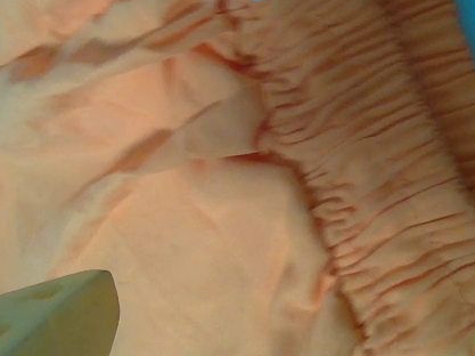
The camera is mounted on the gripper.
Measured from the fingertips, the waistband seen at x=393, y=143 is 1.7 inches away.
